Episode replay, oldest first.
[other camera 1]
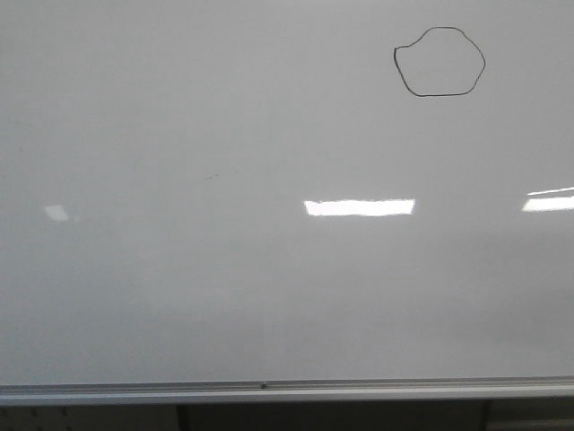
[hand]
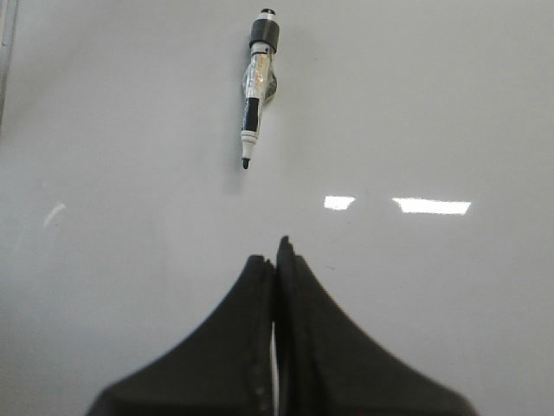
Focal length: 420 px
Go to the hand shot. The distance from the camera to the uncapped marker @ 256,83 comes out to 352 mm.
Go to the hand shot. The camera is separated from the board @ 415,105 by 370 mm.
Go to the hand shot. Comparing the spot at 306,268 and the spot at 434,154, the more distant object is the spot at 434,154.
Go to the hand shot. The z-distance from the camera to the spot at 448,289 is 353 mm.
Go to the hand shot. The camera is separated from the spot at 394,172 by 365 mm.
